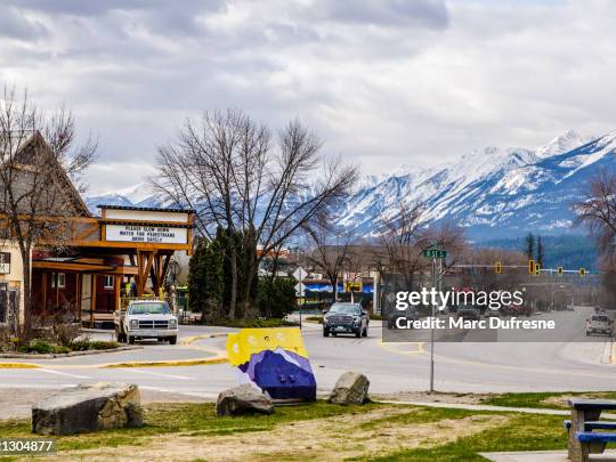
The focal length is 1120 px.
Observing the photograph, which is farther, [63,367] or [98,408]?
[63,367]

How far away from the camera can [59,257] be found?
56756mm

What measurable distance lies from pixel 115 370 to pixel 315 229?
45.2m

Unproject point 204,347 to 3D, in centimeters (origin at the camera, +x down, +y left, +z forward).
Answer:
(427, 379, 4120)

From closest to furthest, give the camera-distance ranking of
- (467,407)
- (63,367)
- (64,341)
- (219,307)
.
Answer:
(467,407) < (63,367) < (64,341) < (219,307)

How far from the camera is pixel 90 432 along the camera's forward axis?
14.1 meters

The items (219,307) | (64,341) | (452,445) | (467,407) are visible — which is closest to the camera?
(452,445)

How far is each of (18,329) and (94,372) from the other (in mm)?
8764

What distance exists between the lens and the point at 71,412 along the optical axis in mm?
14023

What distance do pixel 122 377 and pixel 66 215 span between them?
15.8m

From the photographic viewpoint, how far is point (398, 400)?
1952cm

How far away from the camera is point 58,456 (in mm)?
11613

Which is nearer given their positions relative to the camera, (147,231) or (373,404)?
(373,404)

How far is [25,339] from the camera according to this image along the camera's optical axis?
3384 centimetres

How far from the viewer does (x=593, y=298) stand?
251ft

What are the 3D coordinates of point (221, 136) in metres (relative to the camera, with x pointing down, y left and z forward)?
(-5.62, 5.11, 66.56)

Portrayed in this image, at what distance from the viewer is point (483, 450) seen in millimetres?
12629

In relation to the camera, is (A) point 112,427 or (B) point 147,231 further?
(B) point 147,231

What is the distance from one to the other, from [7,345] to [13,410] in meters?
16.4

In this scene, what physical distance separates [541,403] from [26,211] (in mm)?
25064

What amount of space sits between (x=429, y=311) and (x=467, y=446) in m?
62.0

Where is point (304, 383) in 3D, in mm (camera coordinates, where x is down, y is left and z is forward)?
(2536, 66, 18595)

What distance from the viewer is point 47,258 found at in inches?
2152
